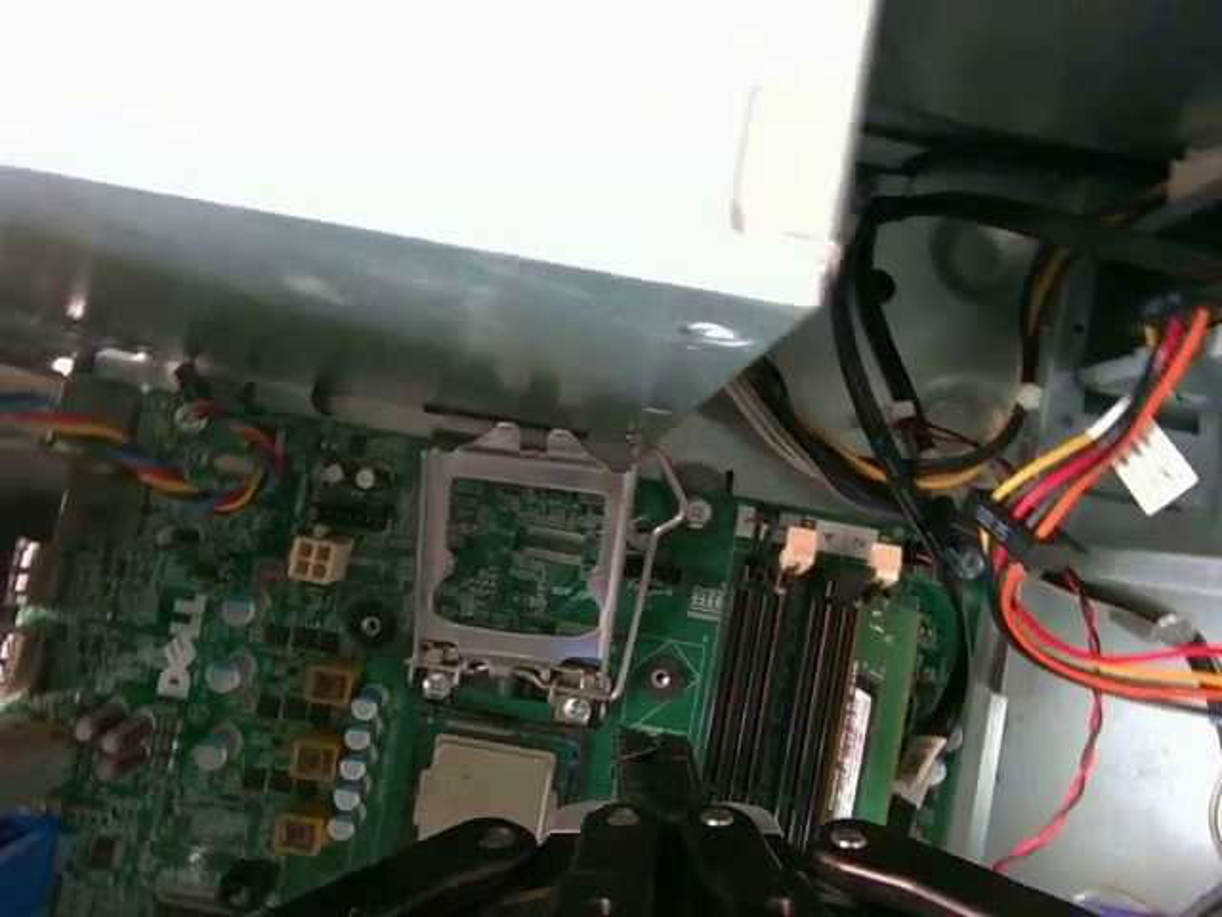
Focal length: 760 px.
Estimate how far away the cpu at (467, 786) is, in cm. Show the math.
True size ≈ 3.3 cm
Opposite edges: (419, 786), (550, 786)
Size in the image = 550 − 419 = 131 px
Distance from the camera = focal length × true size ÷ size in the image = 760 × 3.3 ÷ 131 = 19.1 cm
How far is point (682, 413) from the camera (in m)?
0.126
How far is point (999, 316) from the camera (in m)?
0.212
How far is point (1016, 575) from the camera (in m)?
0.164
